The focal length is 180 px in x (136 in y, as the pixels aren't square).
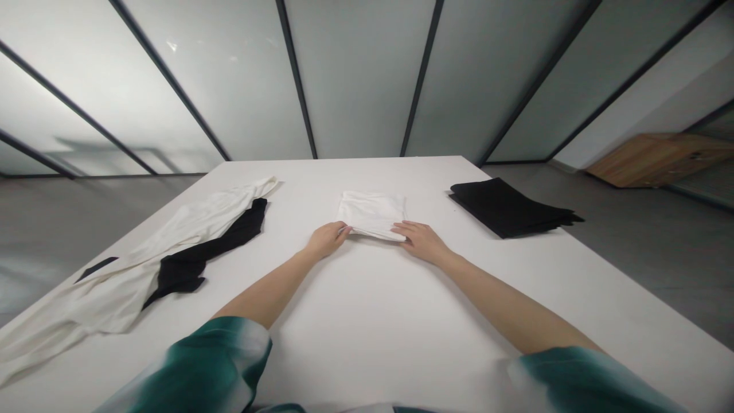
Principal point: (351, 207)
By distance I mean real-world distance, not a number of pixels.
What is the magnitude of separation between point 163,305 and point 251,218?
0.965 ft

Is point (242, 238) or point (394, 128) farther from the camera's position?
point (394, 128)

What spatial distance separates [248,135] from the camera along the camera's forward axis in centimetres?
177.0

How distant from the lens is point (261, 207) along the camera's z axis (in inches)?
22.91

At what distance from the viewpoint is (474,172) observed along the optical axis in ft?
2.54

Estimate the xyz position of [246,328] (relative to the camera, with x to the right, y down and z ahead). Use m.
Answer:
(-0.157, 0.239, 0.266)

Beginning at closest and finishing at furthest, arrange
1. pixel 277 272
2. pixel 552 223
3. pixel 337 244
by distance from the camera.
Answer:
pixel 277 272 → pixel 337 244 → pixel 552 223

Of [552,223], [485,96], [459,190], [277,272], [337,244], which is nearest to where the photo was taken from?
[277,272]

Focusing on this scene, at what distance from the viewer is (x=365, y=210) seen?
0.54 metres

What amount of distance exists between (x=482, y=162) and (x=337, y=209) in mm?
2708

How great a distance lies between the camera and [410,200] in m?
0.60

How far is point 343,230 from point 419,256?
190 millimetres

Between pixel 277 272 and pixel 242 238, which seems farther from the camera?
pixel 242 238

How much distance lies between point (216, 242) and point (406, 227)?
1.615 feet

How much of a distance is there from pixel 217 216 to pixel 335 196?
1.188 ft

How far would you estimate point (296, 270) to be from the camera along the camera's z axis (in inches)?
14.39

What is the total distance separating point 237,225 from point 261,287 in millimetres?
287

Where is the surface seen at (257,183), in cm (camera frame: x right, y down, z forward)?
(-35.6, -11.9, 67.5)

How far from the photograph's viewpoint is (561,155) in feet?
8.13

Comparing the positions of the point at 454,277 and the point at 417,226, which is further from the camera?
the point at 417,226

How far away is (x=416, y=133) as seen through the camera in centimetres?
186.4

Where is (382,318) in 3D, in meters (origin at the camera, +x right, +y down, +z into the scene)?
(0.054, 0.253, 0.307)

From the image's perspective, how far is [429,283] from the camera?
350 mm
